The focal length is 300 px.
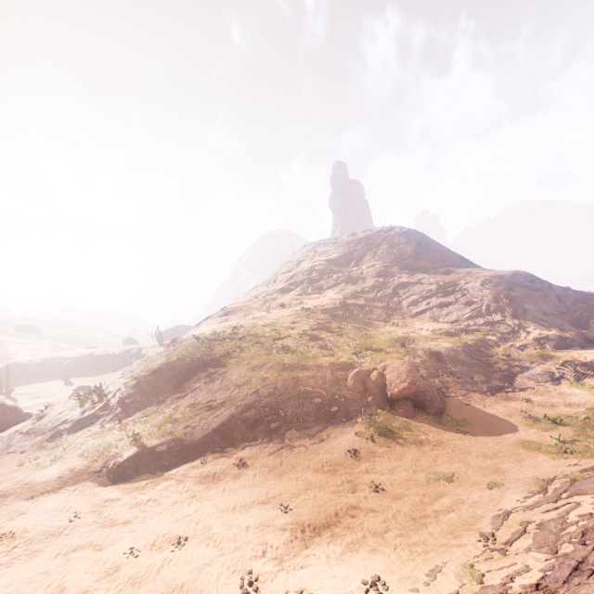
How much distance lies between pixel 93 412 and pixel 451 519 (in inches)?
807

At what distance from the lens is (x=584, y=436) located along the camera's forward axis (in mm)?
14133

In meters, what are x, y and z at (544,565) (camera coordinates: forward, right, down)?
(6.29, 5.24, 5.69)

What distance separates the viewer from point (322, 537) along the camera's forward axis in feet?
31.2

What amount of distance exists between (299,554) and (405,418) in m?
10.2

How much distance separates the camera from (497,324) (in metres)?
30.1

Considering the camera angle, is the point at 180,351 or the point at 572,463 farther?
the point at 180,351

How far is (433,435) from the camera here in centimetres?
1548

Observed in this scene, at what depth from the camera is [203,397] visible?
18.9 meters

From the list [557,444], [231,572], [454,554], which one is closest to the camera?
[454,554]

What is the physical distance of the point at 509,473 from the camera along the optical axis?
11.7m

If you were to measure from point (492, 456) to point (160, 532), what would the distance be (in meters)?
13.9

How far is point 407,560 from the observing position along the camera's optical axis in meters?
7.94

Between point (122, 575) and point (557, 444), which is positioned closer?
point (122, 575)

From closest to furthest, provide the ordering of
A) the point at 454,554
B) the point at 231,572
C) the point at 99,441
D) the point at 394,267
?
the point at 454,554 → the point at 231,572 → the point at 99,441 → the point at 394,267

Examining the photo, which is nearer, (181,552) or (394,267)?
(181,552)

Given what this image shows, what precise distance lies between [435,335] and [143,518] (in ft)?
86.2

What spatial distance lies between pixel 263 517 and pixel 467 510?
697 centimetres

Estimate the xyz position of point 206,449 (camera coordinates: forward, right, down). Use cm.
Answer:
(1559, -475, 801)

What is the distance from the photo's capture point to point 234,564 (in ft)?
28.8

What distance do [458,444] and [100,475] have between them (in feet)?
57.2

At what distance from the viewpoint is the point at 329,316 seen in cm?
3250

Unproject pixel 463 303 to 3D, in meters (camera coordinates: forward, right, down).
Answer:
(33.53, 18.81, 0.79)
